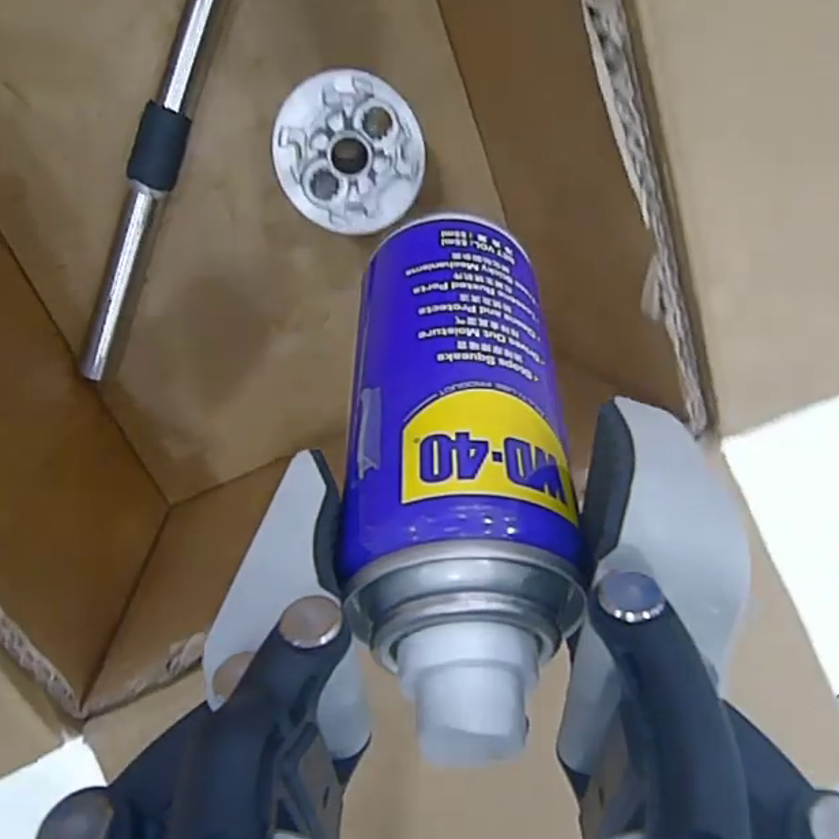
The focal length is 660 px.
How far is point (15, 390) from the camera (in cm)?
25.3
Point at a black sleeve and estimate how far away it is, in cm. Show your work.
Pixel: (173, 125)
Edge pixels: (147, 188), (170, 108)
Apparent size = sqrt((170 - 147)^2 + (188 - 108)^2) = 83 px
Real size ≈ 3.5 cm
Depth = focal length * real size / apparent size = 660 * 3.5 / 83 = 27.8 cm
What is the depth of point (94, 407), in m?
0.31
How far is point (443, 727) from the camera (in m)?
0.09
